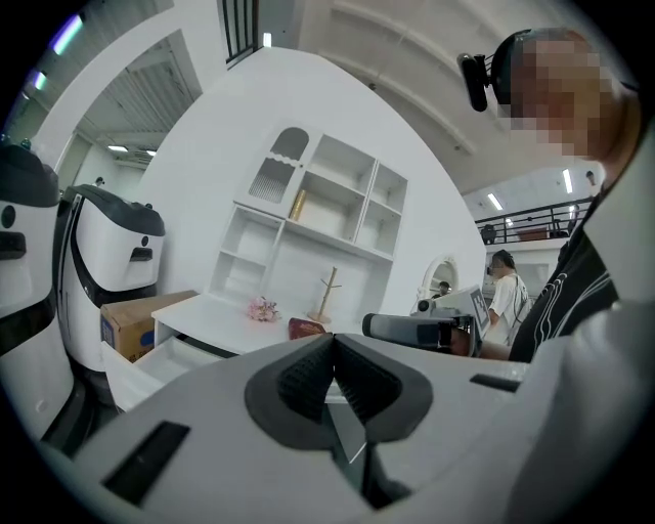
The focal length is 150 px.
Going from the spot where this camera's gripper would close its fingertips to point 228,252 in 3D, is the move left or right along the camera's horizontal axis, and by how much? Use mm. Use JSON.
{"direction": "left", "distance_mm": 524}

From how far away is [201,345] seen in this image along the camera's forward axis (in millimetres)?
352

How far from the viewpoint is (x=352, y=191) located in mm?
898

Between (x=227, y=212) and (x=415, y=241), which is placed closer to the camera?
(x=227, y=212)

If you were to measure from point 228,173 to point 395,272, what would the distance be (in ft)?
5.04

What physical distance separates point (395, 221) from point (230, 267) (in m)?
1.15

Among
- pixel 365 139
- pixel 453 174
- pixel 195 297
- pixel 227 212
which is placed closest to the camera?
pixel 195 297

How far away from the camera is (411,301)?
130.7 centimetres

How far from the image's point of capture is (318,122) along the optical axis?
109.7 centimetres

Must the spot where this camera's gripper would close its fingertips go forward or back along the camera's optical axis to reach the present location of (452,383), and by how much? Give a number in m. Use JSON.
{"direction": "back", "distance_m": 0.068}

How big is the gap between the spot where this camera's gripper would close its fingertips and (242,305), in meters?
0.81

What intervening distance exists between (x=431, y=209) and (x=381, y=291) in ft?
3.63

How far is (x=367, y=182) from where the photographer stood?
0.94m

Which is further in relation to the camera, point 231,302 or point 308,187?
point 308,187

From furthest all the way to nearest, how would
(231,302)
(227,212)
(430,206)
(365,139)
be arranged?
(430,206) → (365,139) → (227,212) → (231,302)

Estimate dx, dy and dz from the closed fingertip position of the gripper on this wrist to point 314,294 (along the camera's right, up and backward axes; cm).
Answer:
(-11.5, -18.9, -95.5)

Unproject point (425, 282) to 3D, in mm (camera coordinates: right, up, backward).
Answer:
(907, -221, -1327)

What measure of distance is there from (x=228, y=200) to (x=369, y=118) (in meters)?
1.56

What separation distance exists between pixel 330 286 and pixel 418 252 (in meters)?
0.93

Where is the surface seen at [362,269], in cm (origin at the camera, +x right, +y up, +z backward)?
(25.2, -7.6, -116.7)

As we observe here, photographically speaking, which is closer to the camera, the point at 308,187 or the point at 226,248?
the point at 226,248

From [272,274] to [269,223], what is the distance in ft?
1.11

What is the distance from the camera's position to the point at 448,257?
54.59 inches

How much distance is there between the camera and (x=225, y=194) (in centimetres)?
92.4

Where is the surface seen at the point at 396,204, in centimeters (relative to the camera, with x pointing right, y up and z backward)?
(49.6, 41.5, -106.1)

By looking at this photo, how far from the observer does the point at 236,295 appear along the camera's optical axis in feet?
2.77

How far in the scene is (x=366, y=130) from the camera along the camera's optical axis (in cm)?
122.0
